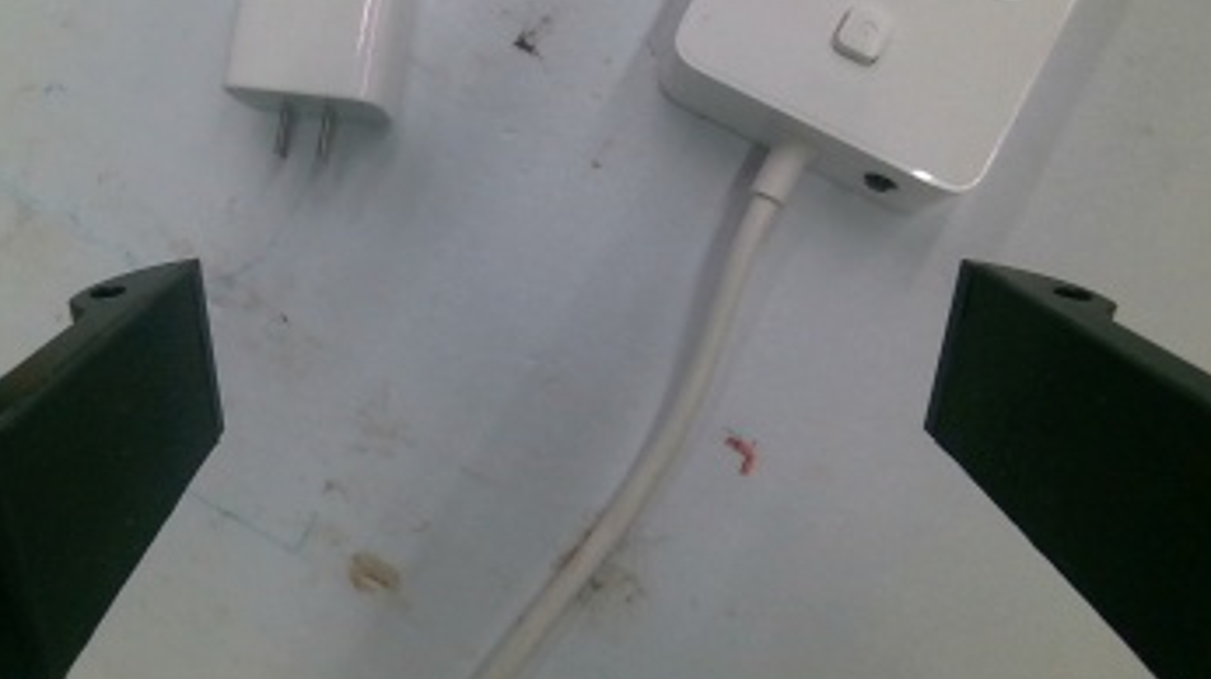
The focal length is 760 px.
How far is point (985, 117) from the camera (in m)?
0.188
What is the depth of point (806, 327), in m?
0.216
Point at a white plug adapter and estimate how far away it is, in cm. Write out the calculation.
Pixel: (320, 40)
Opposite edges: (236, 32), (403, 54)
Size in the image = √((403 − 236)² + (54 − 32)²) = 168 px
Real size ≈ 4.7 cm
Depth = focal length × real size / size in the image = 760 × 4.7 / 168 = 21.3 cm
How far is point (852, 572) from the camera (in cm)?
20.9
